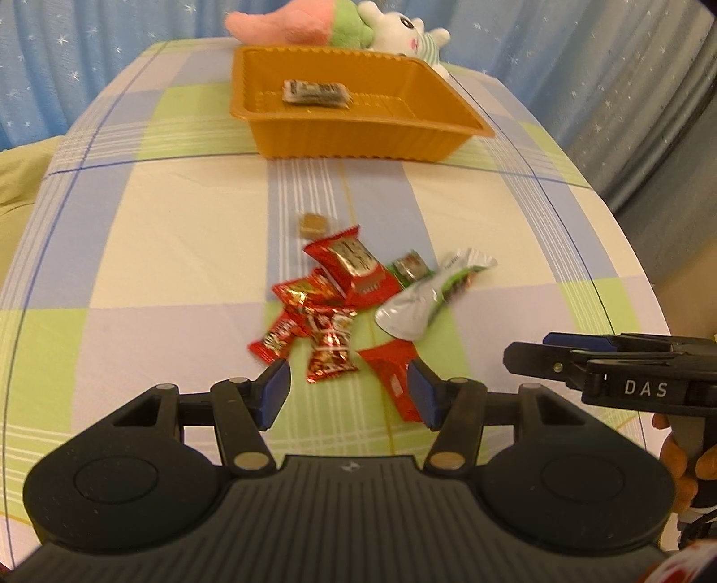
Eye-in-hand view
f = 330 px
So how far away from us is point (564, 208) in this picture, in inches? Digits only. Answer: 15.7
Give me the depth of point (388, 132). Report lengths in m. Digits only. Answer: 0.304
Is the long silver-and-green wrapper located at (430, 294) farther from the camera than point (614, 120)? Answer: no
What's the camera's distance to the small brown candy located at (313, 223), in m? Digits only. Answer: 0.274
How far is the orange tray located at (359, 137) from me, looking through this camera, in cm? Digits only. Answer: 30.6
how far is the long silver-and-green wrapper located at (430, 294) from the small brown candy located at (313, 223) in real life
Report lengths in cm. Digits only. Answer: 11.2
